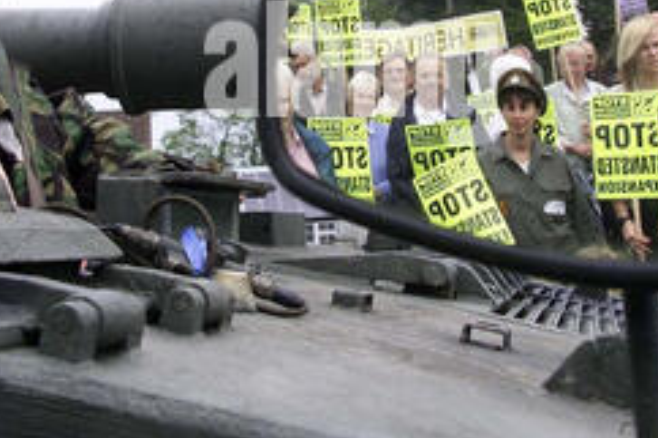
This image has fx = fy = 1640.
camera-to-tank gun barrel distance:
3.54 meters
